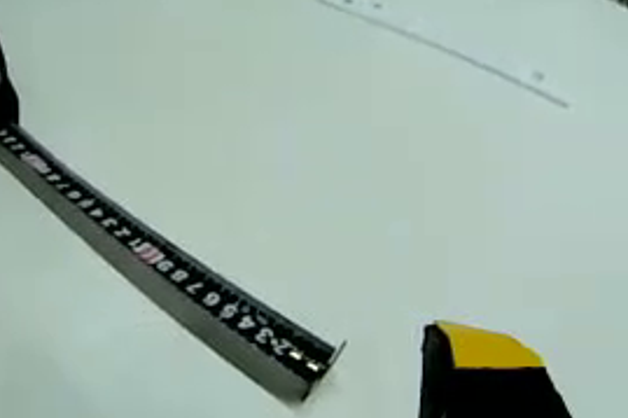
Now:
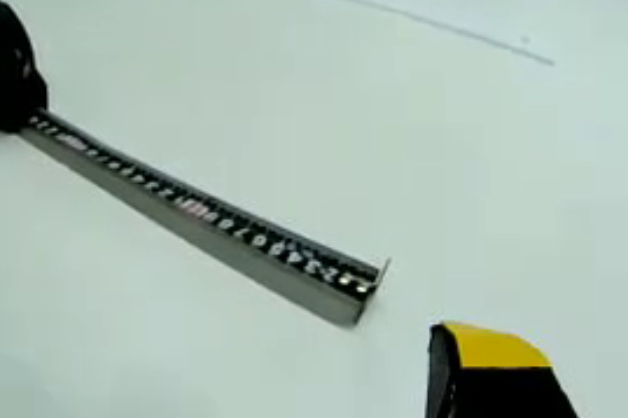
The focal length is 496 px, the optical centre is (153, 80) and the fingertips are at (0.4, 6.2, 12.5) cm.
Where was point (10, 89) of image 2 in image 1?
out of view
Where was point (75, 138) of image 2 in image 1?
[40, 159]
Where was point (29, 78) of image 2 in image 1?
[0, 87]
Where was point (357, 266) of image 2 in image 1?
[312, 342]
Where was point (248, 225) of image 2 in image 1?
[203, 279]
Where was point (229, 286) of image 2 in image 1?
[176, 343]
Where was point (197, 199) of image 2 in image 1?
[153, 243]
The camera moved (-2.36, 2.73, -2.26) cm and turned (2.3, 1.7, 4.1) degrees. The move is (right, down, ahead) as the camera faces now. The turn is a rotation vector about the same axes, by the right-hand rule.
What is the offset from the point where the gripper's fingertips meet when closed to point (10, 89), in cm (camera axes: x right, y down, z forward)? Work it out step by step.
In image 1: out of view, so can't triangulate
Estimated depth ≈ 32.9 cm
Right of the camera ≈ -9.7 cm
Down from the camera ≈ 0.7 cm
Offset = (right, down, depth) - fingertips = (-9.7, 0.7, 32.9) - (0.4, 6.2, 12.5) = (-10.1, -5.5, 20.4) cm
Between the fingers? no
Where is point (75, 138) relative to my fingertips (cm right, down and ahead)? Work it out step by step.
In image 1: (40, 159)
Lens distortion: small
Without the rotation = (40, 159) rotated by (-2.3, -1.7, -4.1) degrees = (30, 189)
Disparity in y = 189 - 138 = 51 px
Pixels from centre = 189 - 80 = 109 px
Depth = (focal length × move down - pixels from centre × move ahead) / disparity = (496 × 2.73 - 109 × (-2.26)) / 51 = (1354.08 - (-246.34)) / 51 = 1600.42 / 51 = 31.4 cm
Right of the camera = (x - centre x) × depth / focal length = (75 - 153) × 31.4 / 496 = -4.9 cm
Down from the camera = (y - centre y) × depth / focal length = (138 - 80) × 31.4 / 496 = 3.7 cm
Offset = (right, down, depth) - fingertips = (-4.9, 3.7, 31.4) - (0.4, 6.2, 12.5) = (-5.3, -2.5, 18.9) cm
Between the fingers? no
